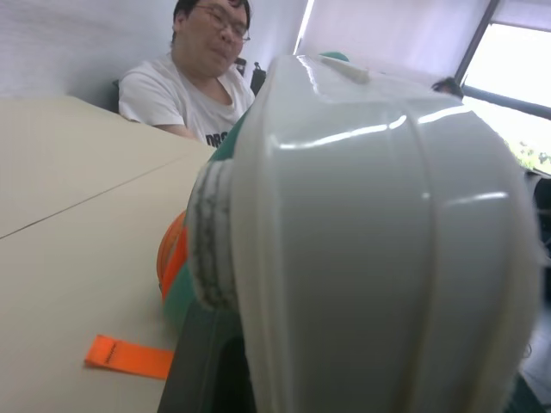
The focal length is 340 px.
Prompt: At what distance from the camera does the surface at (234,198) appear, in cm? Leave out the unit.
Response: 5.4

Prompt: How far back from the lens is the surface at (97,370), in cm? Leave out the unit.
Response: 22.0

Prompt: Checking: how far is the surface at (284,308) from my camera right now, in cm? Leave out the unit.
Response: 5.0

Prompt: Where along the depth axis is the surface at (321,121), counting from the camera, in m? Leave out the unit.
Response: 0.061

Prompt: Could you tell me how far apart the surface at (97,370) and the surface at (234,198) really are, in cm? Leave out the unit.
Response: 22.7

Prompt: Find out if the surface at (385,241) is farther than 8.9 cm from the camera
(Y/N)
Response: N.

